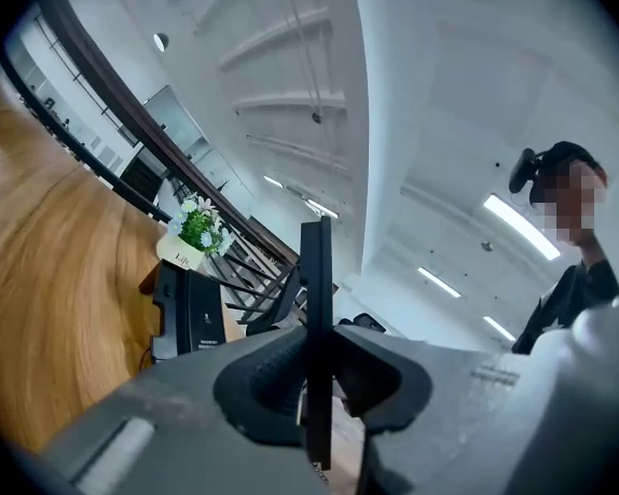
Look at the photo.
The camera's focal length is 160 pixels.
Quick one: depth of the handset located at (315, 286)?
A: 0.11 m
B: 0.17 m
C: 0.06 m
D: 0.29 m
A
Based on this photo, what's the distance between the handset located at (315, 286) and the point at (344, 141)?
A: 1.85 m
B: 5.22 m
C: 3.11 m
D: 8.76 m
C
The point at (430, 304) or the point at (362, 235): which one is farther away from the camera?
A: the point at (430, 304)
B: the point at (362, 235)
A
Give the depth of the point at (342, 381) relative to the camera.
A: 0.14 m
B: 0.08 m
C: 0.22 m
B
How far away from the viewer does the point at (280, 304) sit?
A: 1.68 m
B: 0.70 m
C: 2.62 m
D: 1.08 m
D
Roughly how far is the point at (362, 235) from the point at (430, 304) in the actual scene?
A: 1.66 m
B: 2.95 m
B
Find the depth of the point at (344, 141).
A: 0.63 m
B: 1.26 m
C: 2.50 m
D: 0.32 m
C
